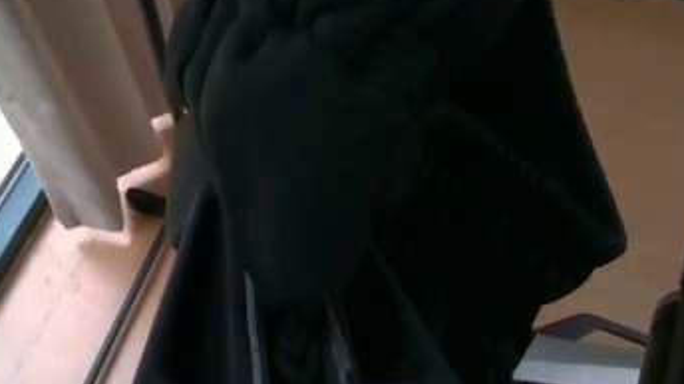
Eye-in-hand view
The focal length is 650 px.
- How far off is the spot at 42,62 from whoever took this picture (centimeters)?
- It's 92.0 cm away.
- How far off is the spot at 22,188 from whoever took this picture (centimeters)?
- That's 139.0 cm.
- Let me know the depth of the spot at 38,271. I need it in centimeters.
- Close to 133.0 cm.
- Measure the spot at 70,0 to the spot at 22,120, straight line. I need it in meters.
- Around 0.215 m.
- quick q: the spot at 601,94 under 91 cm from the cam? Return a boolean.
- False
